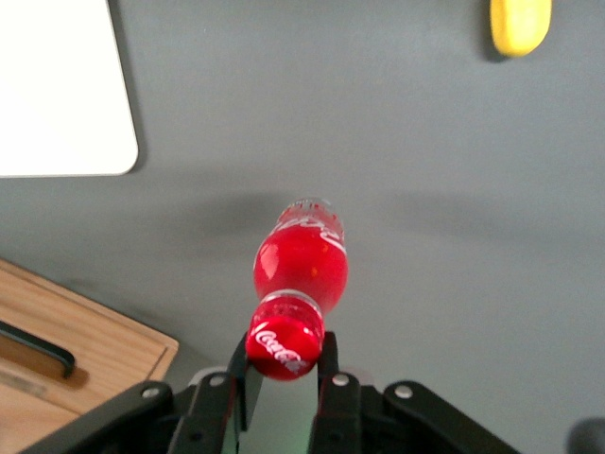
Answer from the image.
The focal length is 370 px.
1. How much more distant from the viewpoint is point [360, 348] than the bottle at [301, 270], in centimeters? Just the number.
40.2
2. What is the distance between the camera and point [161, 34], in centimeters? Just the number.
41.2
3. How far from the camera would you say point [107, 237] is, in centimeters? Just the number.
51.9
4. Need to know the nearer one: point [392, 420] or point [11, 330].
point [392, 420]
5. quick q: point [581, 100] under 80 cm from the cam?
yes
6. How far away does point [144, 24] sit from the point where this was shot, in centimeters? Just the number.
40.9
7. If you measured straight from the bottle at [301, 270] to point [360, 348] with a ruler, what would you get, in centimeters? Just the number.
44.6
